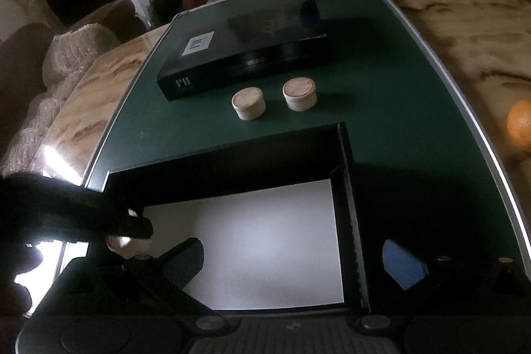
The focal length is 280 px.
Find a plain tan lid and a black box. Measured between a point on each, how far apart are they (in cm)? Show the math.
Plain tan lid: at (246, 97), depth ≈ 34.1 cm
Black box: at (263, 42), depth ≈ 36.9 cm
Gap across the image ≈ 9.1 cm
Depth gap = 36.9 - 34.1 = 2.8 cm
Total distance = √(gap across the image² + depth gap²) = √(9.1² + 2.8²) = 9.5 cm
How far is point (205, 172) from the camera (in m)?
0.270
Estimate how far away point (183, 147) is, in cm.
34.8
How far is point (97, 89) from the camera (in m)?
0.586
